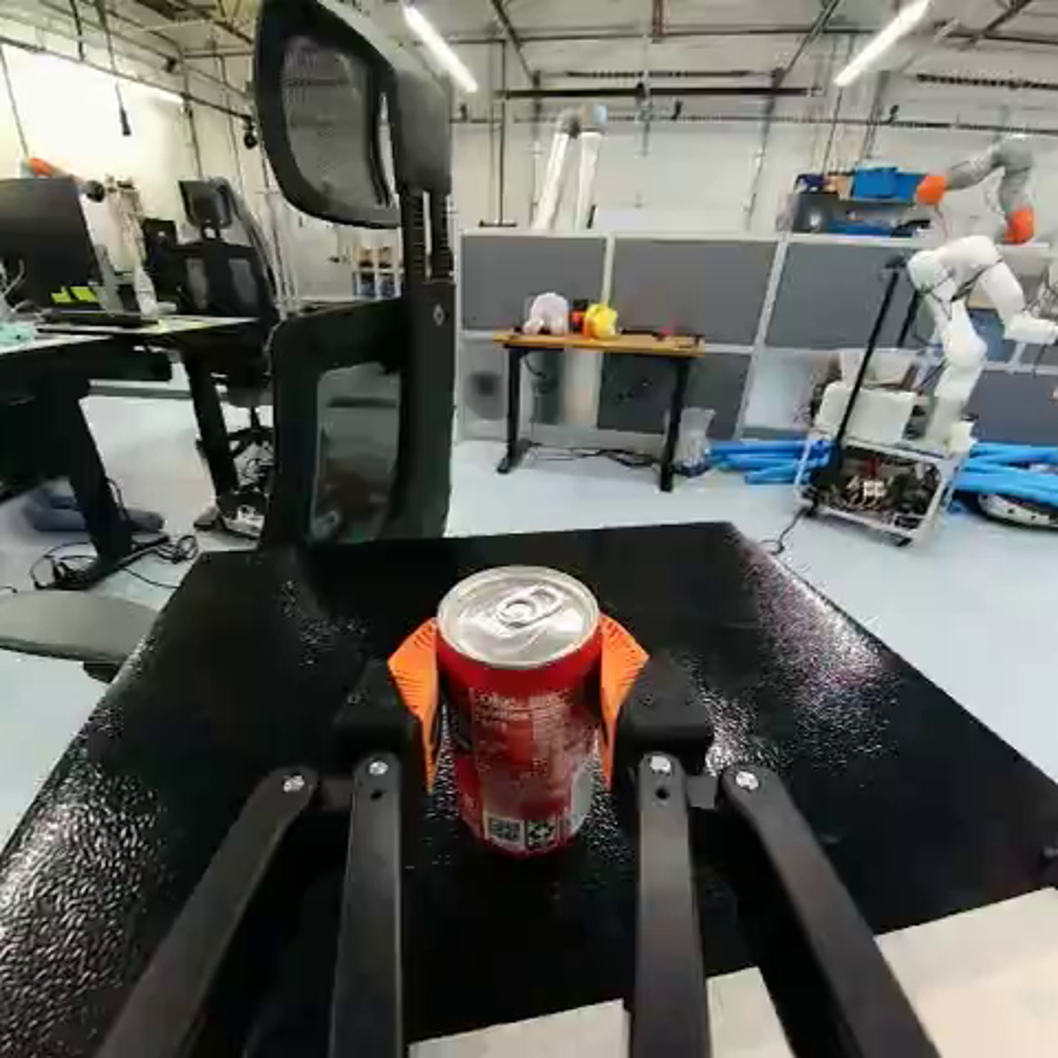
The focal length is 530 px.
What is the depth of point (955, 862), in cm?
21.2
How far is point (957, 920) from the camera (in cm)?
19.2
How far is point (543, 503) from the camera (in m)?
2.657
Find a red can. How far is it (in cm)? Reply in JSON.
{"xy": [516, 627], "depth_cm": 17.0}
